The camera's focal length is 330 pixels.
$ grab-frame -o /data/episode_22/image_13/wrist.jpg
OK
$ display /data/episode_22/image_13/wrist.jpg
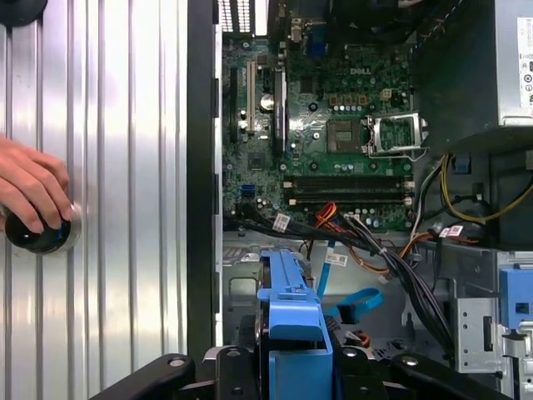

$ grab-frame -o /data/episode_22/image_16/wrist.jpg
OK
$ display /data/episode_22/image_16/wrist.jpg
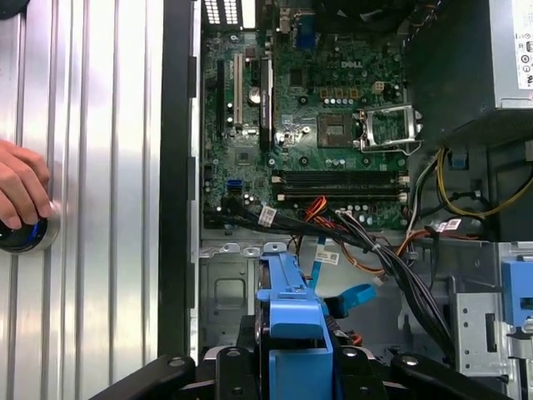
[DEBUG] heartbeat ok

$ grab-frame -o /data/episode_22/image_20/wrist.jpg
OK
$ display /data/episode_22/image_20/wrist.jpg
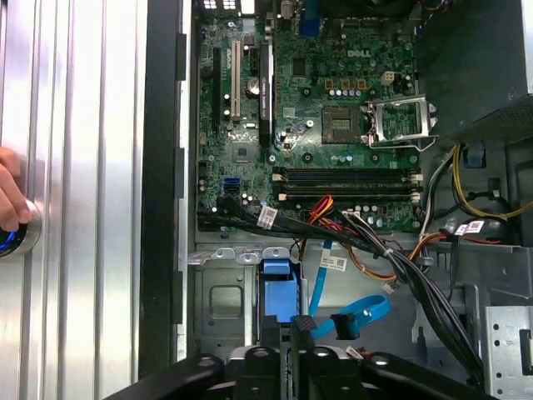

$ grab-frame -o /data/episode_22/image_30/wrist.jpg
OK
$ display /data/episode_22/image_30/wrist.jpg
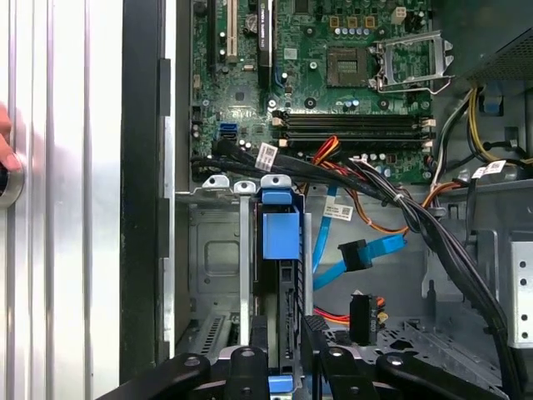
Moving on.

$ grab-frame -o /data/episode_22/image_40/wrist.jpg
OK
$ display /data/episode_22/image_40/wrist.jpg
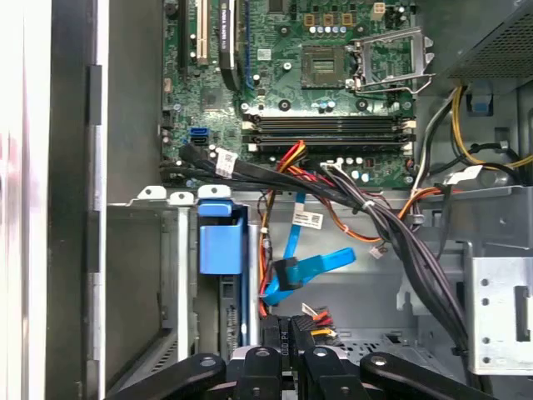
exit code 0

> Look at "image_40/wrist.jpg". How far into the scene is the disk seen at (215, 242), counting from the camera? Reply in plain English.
Approximately 7.0 inches.
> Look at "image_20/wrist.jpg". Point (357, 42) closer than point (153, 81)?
Nope.
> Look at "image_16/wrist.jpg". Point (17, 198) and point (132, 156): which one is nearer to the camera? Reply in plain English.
I'd say point (17, 198).
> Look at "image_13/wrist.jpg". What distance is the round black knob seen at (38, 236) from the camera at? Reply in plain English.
I'd say 14.6 inches.
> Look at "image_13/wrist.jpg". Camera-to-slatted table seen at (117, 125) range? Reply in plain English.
Roughly 16.7 inches from the viewpoint.
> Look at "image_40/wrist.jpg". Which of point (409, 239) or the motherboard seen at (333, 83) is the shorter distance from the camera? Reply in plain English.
Point (409, 239) is closer.
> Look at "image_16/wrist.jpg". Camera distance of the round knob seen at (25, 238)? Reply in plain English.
Its depth is about 14.4 inches.
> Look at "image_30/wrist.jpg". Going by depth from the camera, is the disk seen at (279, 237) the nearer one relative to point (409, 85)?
Yep.
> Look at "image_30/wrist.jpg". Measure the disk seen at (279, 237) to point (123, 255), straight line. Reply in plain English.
About 3.3 inches, straight-line.
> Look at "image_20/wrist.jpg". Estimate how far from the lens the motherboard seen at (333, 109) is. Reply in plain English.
Roughly 14.4 inches from the viewpoint.
